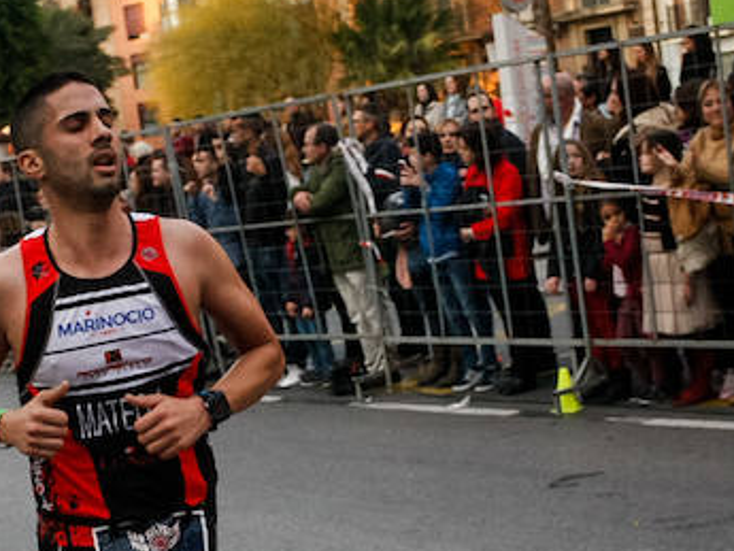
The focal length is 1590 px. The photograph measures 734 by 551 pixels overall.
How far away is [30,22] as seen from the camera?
68.8 meters

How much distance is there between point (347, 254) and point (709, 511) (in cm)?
548

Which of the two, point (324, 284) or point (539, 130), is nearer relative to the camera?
point (539, 130)

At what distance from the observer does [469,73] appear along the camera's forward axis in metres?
10.9

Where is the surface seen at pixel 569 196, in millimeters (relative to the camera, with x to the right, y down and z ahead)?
(1302, -503, 10521)

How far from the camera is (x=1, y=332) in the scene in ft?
11.7

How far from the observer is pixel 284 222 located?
41.6ft

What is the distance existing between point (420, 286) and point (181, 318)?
27.6ft

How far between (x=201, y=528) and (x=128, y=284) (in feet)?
1.86

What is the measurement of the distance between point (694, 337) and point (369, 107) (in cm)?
335

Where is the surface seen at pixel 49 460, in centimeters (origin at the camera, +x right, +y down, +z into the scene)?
(-71, 41, 348)

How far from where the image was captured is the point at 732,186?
942 centimetres

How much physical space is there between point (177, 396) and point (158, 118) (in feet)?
226

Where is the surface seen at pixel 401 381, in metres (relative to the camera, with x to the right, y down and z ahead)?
(0.26, 0.84, 12.49)

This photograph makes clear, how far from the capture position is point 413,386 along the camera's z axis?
40.3ft

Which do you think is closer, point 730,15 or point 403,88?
point 730,15

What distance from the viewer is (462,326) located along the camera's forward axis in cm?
1171

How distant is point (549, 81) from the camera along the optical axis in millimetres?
10587

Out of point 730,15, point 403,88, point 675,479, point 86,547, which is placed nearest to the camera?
point 86,547

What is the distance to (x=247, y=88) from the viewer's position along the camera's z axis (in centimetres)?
6074

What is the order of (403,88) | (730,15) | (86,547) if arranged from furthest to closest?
(403,88)
(730,15)
(86,547)

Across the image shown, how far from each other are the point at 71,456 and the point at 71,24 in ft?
257

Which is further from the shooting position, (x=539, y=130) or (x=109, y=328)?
(x=539, y=130)
